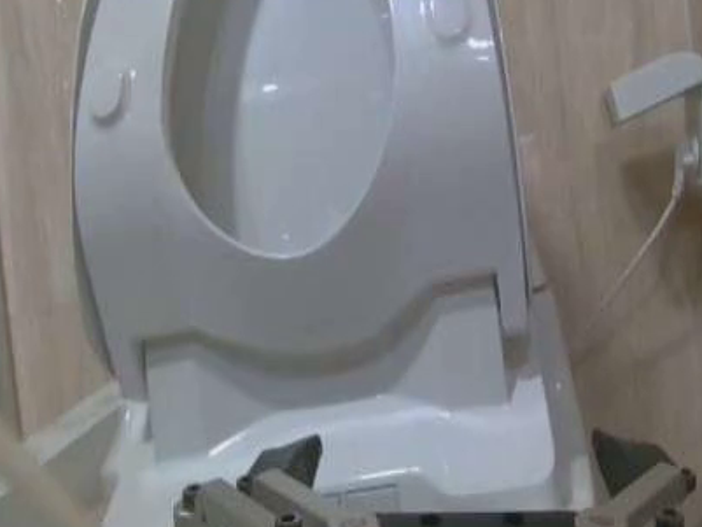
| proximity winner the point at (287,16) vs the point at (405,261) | point at (405,261) |
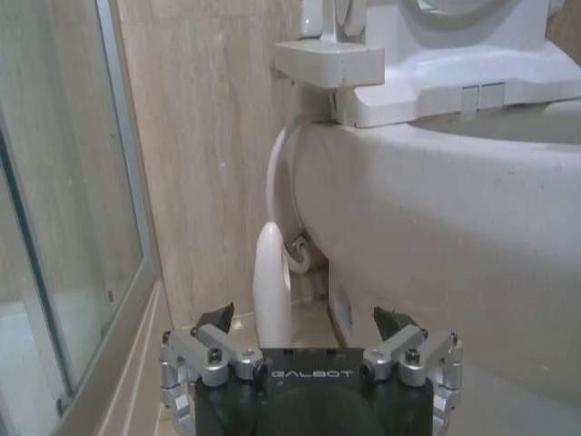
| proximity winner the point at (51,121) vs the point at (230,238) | point at (51,121) |
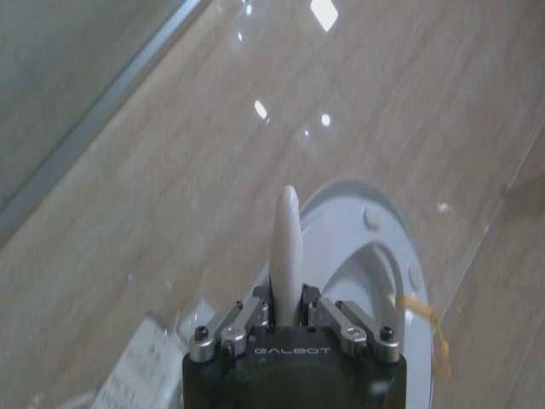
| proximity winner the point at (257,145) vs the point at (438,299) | point at (257,145) |
